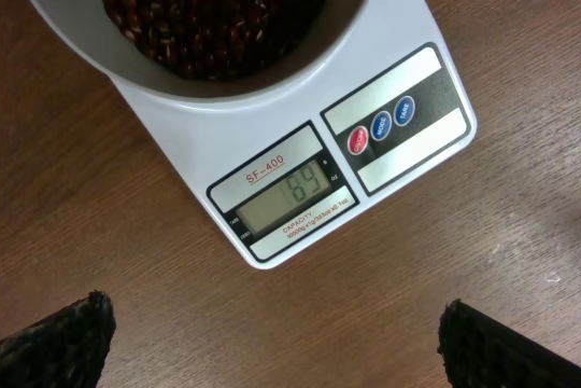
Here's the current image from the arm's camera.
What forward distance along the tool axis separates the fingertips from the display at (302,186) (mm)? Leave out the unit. 106
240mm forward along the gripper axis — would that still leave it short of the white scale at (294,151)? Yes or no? No.
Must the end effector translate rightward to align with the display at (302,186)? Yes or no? Yes.
